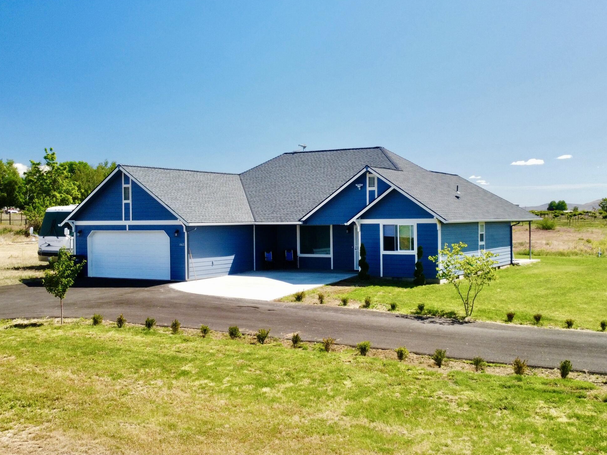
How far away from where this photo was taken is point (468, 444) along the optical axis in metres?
6.41

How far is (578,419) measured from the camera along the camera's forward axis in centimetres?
705

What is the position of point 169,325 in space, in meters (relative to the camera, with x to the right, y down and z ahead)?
(-3.84, 2.83, 14.37)

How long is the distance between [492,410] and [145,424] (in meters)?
5.35

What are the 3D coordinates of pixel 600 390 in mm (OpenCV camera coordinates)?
(5295, 2908, 8281)

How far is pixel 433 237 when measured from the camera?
22168 mm

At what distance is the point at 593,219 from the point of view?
70009 millimetres

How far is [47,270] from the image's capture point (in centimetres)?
1508

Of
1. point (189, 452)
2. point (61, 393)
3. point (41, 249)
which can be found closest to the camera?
point (189, 452)

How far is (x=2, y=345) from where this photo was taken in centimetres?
1226

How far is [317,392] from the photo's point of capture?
27.9 feet

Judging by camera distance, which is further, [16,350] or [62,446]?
[16,350]

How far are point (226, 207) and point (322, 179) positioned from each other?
6.56 meters

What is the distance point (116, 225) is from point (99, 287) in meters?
4.04

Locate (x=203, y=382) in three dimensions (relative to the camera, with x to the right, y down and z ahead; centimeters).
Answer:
(-184, 291, 928)

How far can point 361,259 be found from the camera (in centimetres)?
2377

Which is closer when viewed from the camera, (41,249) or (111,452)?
(111,452)

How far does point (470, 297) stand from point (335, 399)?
11.4 meters

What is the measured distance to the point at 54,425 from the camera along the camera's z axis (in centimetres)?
761

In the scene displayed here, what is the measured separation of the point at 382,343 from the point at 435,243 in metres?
11.3

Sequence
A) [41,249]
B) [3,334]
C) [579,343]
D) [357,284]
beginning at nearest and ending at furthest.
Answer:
1. [579,343]
2. [3,334]
3. [357,284]
4. [41,249]

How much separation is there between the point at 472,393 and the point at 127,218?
67.6 feet

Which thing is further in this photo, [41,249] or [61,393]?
[41,249]
